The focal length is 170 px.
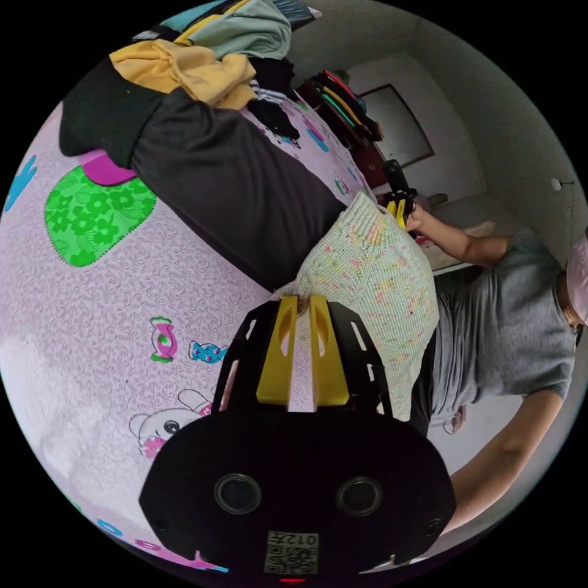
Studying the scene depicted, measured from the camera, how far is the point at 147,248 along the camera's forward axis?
12.3 centimetres

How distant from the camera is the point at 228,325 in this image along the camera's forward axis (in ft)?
0.57

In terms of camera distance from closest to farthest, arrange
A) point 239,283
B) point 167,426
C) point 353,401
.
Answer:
point 353,401 < point 167,426 < point 239,283

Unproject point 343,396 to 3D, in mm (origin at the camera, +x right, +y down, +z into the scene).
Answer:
(19, 40, 63)

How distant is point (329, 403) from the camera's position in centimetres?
6.1

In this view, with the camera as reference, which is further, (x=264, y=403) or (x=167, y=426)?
(x=167, y=426)

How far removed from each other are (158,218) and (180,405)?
0.610ft

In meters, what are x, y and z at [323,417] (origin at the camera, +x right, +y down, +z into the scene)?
(0.008, 0.040, 0.050)

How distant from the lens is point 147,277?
0.397ft

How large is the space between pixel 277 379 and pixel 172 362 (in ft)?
0.40

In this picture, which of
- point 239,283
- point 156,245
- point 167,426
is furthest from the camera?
point 239,283

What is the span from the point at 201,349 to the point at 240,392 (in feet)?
0.36

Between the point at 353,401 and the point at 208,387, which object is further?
the point at 208,387

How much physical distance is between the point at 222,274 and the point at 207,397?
5.13 inches

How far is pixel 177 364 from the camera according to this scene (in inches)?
5.04

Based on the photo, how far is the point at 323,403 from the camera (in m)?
0.06

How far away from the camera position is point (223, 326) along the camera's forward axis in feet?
0.56

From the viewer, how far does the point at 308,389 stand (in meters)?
0.23

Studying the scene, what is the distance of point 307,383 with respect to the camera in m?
0.23

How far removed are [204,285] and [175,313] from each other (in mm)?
42

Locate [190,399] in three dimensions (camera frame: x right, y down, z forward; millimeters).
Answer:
(-102, 96, 127)

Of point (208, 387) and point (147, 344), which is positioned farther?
point (208, 387)

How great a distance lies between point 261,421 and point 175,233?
0.19 metres
